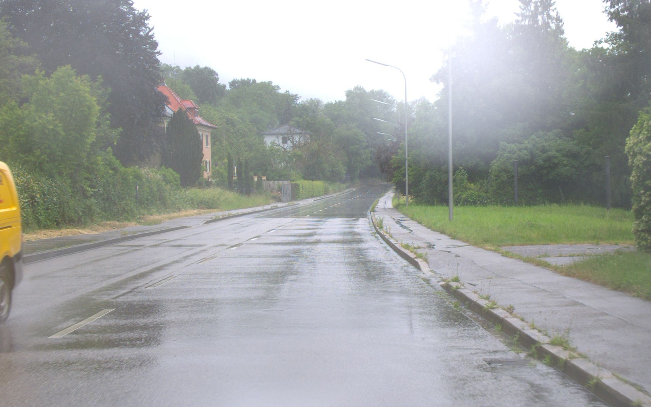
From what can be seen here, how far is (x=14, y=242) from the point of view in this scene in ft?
43.0

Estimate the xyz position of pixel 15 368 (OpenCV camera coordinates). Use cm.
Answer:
(-264, 144, 998)

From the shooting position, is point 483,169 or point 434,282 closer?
point 434,282

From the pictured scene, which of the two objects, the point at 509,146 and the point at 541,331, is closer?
the point at 541,331

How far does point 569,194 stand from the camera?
211ft

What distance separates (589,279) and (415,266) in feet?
20.9

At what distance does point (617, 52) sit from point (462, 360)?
59.6 m

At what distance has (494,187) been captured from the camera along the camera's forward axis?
65.8 metres

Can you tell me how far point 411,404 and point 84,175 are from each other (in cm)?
3587

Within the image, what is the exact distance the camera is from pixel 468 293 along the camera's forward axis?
53.3 feet

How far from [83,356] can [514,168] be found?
55.2m

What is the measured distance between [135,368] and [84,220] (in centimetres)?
3265

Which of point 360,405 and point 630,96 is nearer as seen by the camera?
point 360,405

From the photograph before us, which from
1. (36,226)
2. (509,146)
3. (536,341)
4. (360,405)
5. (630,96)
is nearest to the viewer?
(360,405)

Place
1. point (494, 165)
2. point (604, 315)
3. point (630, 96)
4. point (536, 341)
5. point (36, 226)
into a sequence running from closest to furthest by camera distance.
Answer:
point (536, 341) < point (604, 315) < point (36, 226) < point (630, 96) < point (494, 165)

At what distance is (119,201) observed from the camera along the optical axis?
1926 inches

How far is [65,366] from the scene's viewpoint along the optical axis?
992 centimetres

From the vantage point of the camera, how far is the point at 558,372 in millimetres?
9792

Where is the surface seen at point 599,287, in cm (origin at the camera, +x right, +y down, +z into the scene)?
(376, 119, 1580)

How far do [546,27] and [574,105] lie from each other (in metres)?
5.40

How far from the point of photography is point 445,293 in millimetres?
16894

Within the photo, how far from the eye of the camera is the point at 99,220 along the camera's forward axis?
43.6 meters

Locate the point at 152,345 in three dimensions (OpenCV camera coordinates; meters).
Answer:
(-1.62, 1.38, 11.02)
